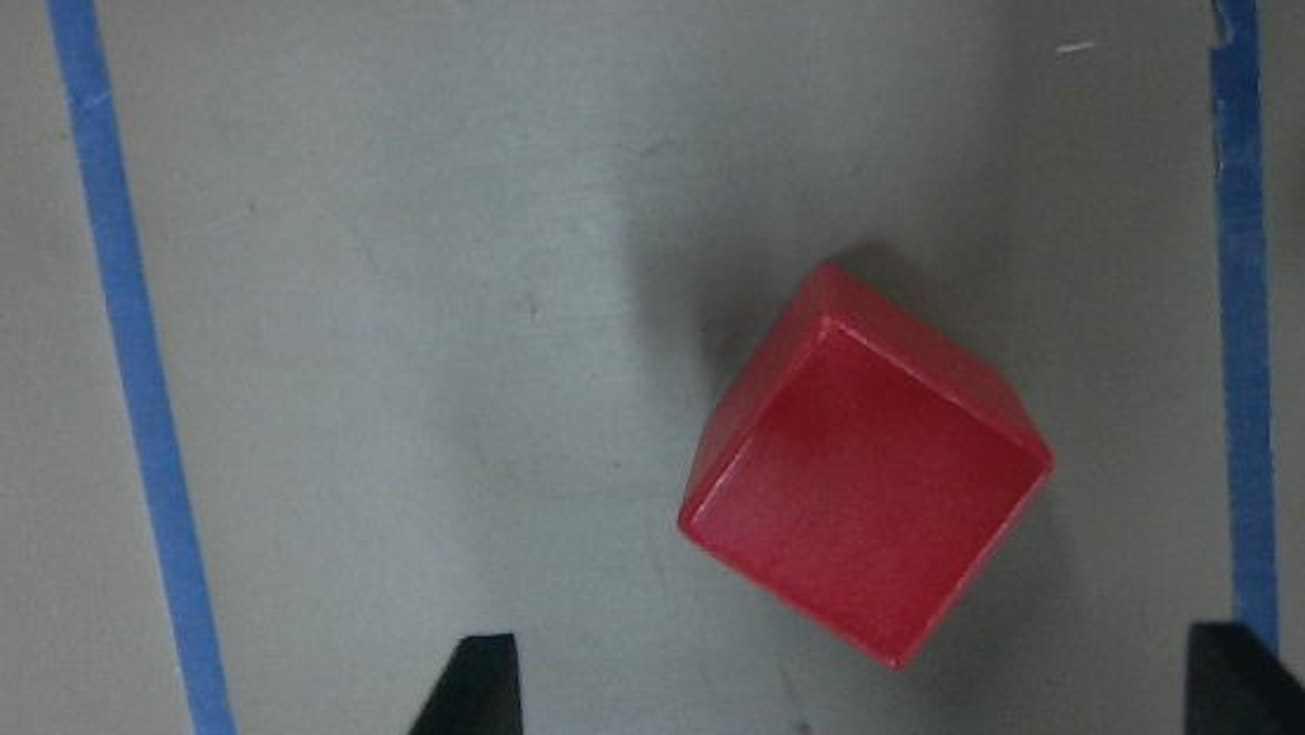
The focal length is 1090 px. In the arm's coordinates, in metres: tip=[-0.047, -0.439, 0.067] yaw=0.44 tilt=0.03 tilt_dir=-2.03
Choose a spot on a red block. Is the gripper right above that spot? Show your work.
Red block: pixel (865, 462)
Going straight down, the gripper lands at: (837, 567)
Gap right in the image ≈ 0.005 m
Gap up in the image ≈ 0.020 m
Image right, in the arm's axes = (cos(yaw), sin(yaw)) = (cos(0.44), sin(0.44)) = (0.905, 0.426)
Image up, in the arm's axes = (-sin(yaw), cos(yaw)) = (-0.426, 0.905)
Move = gap right · image right + gap up · image up = 0.005 · (0.905, 0.426) + 0.020 · (-0.426, 0.905) = (-0.004, 0.020) m
Goal = tip + move = (-0.047, -0.439) + (-0.004, 0.020) = (-0.051, -0.419) m
Length of the move = √((-0.004)² + 0.020²) = 0.02040 m
Lined up (within 0.02 m)? 0.02040 ≥ 0.02, so no
